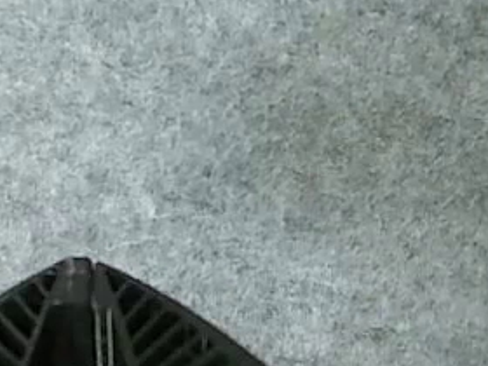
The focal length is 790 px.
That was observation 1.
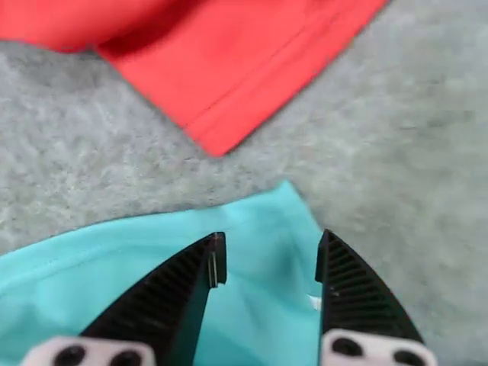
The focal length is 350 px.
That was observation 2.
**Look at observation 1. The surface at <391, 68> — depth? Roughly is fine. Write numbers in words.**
Eighteen centimetres

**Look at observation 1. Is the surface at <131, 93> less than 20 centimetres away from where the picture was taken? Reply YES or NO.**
YES

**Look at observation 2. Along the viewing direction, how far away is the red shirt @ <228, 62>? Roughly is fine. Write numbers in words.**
Thirteen centimetres

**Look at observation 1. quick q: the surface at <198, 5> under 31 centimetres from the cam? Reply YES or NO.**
YES

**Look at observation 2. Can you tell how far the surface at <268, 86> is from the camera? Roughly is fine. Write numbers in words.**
Fourteen centimetres

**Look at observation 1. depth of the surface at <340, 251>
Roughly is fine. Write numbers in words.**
Eighteen centimetres

